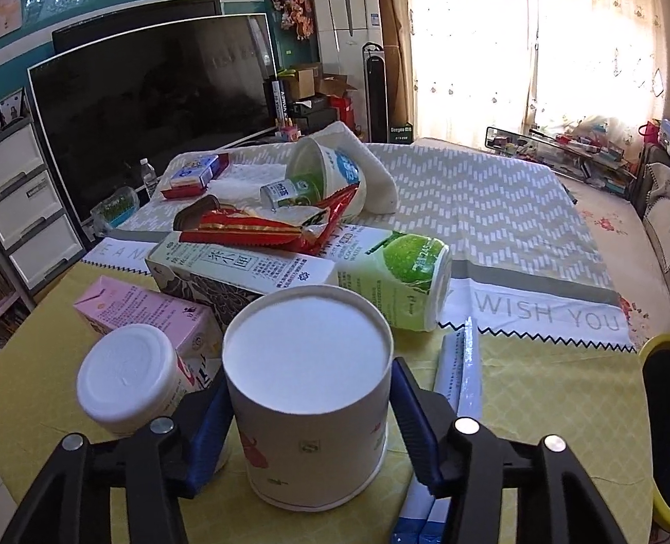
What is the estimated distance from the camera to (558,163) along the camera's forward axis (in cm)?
179.0

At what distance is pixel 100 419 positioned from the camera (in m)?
0.081

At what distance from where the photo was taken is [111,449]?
60 millimetres

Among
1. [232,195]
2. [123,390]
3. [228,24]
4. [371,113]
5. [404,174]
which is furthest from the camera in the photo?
[371,113]

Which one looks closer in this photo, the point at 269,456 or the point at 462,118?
the point at 269,456

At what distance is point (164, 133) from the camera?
1367 millimetres

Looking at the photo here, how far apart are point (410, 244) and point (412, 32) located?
9.413ft

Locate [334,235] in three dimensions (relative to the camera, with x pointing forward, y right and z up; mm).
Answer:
(199, 0, 23)

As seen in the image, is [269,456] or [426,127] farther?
[426,127]

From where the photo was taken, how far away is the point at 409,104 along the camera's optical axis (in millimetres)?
2458

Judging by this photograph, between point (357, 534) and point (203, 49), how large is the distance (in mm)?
1954

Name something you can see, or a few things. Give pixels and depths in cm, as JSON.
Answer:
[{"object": "green can", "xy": [404, 274], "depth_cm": 17.2}, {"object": "upside-down white paper cup", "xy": [311, 403], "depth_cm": 8.5}, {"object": "blue-white sachet", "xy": [468, 379], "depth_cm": 14.8}, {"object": "tea carton", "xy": [239, 269], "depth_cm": 15.4}, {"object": "white lidded jar", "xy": [126, 377], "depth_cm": 9.2}]

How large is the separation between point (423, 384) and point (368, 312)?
0.085 metres

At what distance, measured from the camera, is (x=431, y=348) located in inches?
7.44

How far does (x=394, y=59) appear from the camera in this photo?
7.254 feet

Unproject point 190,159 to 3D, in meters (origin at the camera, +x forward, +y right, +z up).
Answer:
(0.489, -0.249, 0.201)

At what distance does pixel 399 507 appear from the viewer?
0.385 feet

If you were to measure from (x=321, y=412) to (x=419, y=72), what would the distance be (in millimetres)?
2948
